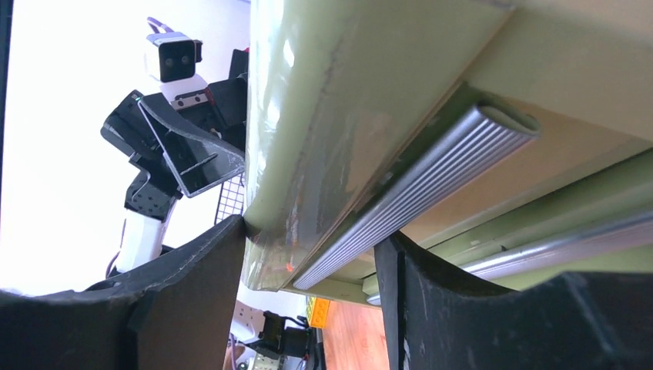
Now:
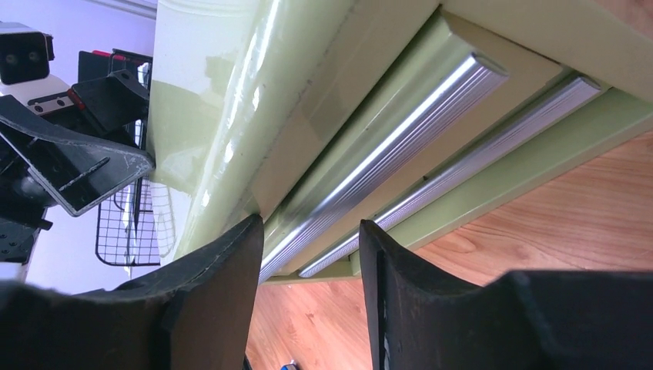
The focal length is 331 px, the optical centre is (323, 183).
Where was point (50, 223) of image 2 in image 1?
[181, 194]
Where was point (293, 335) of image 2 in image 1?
[364, 350]
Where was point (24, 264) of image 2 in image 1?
[163, 222]
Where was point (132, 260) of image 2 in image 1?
hidden
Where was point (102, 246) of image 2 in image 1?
[220, 219]
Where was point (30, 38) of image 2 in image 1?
[184, 45]
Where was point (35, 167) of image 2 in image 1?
[167, 153]
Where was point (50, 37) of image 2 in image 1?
[200, 43]
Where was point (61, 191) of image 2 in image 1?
[182, 175]
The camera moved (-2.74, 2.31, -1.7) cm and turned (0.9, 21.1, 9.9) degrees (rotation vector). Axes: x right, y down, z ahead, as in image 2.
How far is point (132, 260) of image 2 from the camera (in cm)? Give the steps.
Same point in image 1: hidden, so can't triangulate
Estimated depth ~ 50.3 cm
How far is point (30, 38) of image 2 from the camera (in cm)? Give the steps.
Same point in image 1: (184, 45)
Lens distortion: small
With the camera's turn undone = (184, 45) rotated by (-0.9, -21.1, -9.9) degrees = (-24, 57)
Parallax in x = -24 - 30 = -54 px
Pixels from centre = -24 - 323 = -347 px
Depth = (focal length * move right - pixels from centre * move ahead) / parallax = (331 * (-2.74) - (-347) * (-1.7)) / (-54) = (-906.94 - 589.9) / (-54) = -1496.84 / (-54) = 27.7 cm
